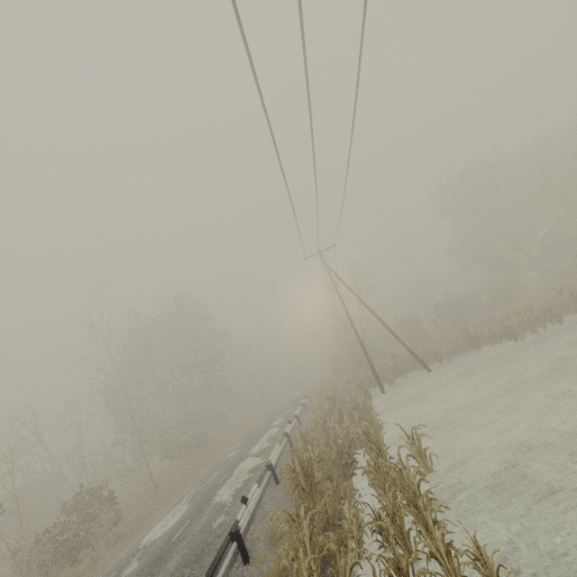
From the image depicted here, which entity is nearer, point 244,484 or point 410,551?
point 410,551

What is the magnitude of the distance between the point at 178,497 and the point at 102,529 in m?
4.93

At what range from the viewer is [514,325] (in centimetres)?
1808

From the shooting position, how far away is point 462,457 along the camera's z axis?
383 inches

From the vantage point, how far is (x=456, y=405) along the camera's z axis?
1396 cm

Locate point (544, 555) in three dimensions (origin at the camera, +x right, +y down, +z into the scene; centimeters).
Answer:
(482, 504, 544)

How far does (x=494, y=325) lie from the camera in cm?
2106

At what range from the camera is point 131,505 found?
23.8 metres

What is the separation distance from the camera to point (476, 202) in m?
33.9

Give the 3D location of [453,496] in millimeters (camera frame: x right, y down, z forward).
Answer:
(4643, 5864, 8141)

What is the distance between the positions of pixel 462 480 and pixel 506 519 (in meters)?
2.09

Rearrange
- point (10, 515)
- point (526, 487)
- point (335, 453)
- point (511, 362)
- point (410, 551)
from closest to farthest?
1. point (410, 551)
2. point (526, 487)
3. point (335, 453)
4. point (511, 362)
5. point (10, 515)

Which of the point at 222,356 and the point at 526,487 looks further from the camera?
the point at 222,356

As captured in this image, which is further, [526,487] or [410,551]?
[526,487]

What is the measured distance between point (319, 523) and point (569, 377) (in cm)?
1118

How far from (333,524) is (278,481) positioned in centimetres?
537

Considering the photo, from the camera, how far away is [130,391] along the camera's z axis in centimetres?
3061

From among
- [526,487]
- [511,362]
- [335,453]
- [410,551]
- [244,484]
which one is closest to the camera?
[410,551]

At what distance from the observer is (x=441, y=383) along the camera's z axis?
1803 centimetres

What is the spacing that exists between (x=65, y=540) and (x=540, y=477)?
73.5ft

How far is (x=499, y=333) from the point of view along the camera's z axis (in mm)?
19469
